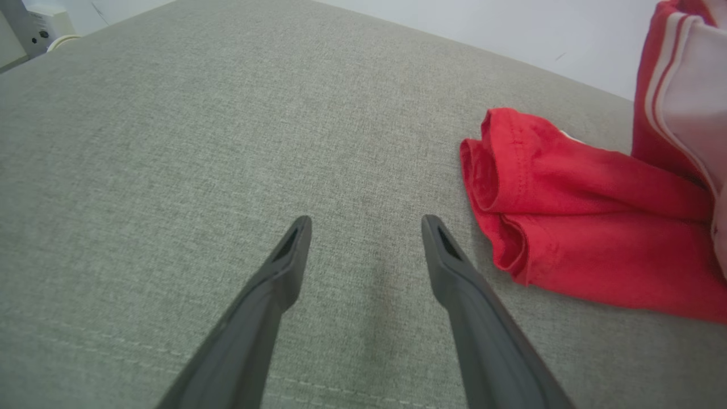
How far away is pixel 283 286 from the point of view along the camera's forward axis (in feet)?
0.26

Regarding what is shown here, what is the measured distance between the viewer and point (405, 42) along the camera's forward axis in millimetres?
304

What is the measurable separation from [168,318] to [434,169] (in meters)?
0.16

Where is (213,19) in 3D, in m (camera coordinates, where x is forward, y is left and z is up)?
(0.266, 0.147, 0.177)

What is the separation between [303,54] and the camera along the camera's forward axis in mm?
235

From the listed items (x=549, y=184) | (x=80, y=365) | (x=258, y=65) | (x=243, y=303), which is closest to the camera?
(x=243, y=303)

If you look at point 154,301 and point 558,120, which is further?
point 558,120

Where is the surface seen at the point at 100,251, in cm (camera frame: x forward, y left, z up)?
(12.2, 11.9, -2.4)

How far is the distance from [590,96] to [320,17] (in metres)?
0.33

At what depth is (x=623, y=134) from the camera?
0.26 metres

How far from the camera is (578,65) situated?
553 millimetres

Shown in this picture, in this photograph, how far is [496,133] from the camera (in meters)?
0.16

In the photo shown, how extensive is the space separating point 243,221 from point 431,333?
10.6 centimetres

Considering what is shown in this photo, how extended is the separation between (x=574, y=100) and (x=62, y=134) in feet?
1.40

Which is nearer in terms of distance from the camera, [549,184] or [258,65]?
[549,184]

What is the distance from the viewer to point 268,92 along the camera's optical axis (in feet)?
0.63

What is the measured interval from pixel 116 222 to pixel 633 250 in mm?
261

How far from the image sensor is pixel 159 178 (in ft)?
0.47

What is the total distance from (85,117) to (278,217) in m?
0.14

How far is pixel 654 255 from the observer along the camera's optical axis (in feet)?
0.47

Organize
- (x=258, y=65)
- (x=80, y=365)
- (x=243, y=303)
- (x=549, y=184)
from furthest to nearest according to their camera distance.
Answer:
(x=258, y=65) > (x=549, y=184) > (x=80, y=365) > (x=243, y=303)

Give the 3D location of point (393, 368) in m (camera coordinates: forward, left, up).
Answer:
(0.121, -0.013, -0.074)

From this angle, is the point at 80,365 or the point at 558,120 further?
the point at 558,120
